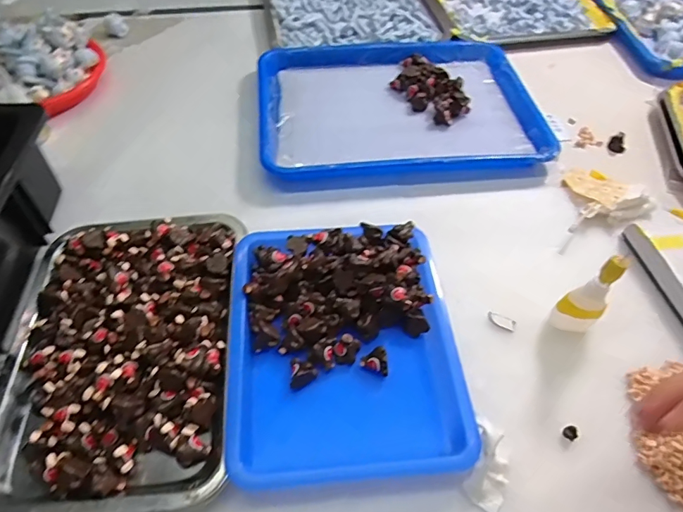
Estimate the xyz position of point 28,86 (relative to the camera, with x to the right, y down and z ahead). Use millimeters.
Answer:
(-377, -203, 552)

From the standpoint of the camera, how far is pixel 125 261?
1.311 ft

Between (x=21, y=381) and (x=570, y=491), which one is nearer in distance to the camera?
(x=570, y=491)

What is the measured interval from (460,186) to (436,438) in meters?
0.278

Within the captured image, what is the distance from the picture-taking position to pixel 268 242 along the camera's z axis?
1.378ft

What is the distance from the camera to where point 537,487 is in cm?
31.5

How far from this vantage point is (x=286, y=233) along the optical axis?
16.49 inches

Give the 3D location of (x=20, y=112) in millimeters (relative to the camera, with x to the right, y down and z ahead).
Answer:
(-299, -133, 426)

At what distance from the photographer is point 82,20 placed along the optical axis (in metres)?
0.711

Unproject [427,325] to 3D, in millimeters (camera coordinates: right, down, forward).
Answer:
(71, 57, 379)

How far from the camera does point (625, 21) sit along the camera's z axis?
2.293 feet

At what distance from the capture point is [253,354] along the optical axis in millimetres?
366

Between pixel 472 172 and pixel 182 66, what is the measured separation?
405 millimetres

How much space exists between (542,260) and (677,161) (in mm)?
216

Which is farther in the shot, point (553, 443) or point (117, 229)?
point (117, 229)

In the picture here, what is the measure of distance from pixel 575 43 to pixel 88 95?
0.685m

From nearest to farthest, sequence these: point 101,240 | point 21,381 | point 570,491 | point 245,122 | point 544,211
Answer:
point 570,491 < point 21,381 < point 101,240 < point 544,211 < point 245,122

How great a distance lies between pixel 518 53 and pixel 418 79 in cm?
19.0

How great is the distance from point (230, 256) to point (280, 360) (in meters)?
0.109

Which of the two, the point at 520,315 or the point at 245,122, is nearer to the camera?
the point at 520,315

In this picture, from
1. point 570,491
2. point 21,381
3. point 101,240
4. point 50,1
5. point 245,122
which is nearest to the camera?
point 570,491

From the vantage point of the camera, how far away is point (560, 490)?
313 mm

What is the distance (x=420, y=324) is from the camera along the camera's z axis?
1.248ft
